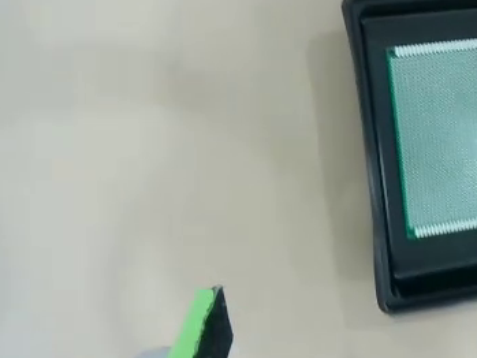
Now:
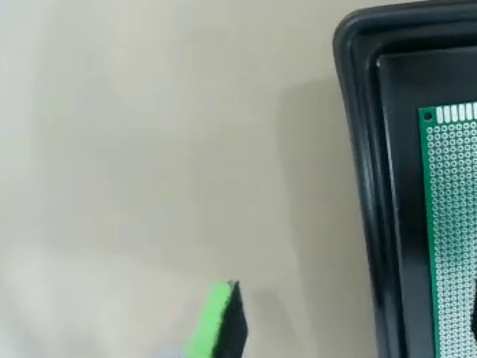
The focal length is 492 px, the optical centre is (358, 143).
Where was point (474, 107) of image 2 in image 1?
[417, 47]
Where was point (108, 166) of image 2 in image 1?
[202, 84]
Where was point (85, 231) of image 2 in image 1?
[180, 128]
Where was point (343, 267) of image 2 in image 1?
[344, 146]
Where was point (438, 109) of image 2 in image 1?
[396, 48]
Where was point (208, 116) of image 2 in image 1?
[267, 53]
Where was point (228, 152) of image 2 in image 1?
[278, 74]
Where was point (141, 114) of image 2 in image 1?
[227, 52]
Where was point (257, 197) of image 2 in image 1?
[294, 101]
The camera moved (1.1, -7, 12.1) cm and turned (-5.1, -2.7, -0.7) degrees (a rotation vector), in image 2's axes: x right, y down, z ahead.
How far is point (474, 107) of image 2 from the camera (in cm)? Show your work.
In image 1: (417, 47)
Lens distortion: small
Without the rotation = (417, 47) rotated by (5.1, 2.7, 0.7) degrees = (444, 1)
Disparity in y = 1 - 107 = -106 px
Pixels from centre = 1 - 143 = -142 px
Depth = (focal length * move down - pixels from centre * move ahead) / disparity = (492 * (-7) - (-142) * 12.1) / (-106) = (-3444 - (-1718.2)) / (-106) = -1725.8 / (-106) = 16.3 cm
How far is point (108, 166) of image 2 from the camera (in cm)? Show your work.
In image 1: (202, 84)
Lens distortion: too large to triangulate
Depth by eye: about 16.2 cm
